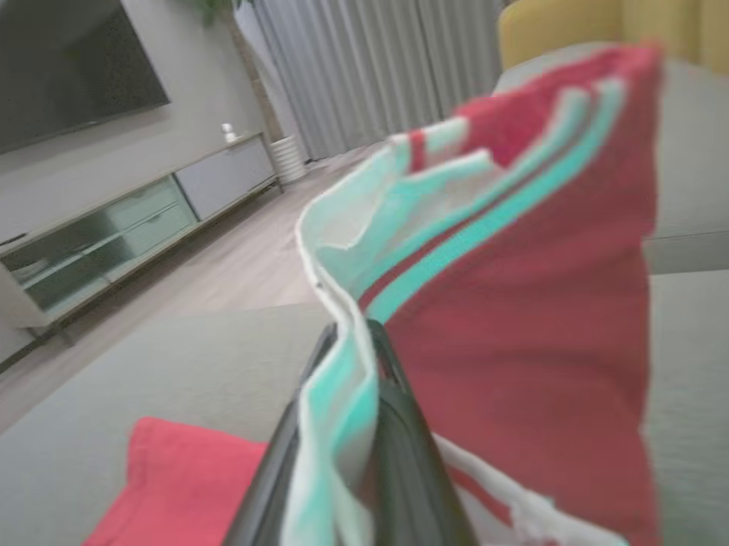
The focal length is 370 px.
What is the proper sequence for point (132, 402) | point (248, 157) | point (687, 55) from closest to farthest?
point (132, 402)
point (687, 55)
point (248, 157)

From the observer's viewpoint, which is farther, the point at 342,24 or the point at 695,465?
the point at 342,24

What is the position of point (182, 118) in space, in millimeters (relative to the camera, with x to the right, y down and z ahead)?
(-1209, -1026, 2505)

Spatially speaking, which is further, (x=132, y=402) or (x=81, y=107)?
(x=81, y=107)

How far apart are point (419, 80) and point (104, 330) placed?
300.9 cm

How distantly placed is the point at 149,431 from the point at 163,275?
213.6 cm

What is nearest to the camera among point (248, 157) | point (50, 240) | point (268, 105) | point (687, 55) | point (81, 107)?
point (687, 55)

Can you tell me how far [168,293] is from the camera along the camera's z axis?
5.919ft

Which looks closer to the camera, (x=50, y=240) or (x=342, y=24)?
(x=50, y=240)

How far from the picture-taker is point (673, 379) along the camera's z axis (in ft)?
0.632

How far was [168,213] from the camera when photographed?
2153 millimetres

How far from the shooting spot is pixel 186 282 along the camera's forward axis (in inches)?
74.32

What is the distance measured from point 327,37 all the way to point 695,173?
3564 millimetres

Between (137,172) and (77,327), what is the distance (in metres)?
0.945

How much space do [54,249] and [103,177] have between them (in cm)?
54.9

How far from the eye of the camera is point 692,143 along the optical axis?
490 millimetres

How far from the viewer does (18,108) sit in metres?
1.607

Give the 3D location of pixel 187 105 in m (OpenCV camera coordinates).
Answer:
(-1.199, -1.141, 2.567)

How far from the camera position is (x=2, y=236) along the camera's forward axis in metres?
1.560

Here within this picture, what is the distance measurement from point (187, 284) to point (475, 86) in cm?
270.7

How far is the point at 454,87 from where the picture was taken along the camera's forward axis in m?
3.227

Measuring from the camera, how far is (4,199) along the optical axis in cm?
158.9

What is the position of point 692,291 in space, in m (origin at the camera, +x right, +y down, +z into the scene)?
(0.226, 0.013, 0.260)
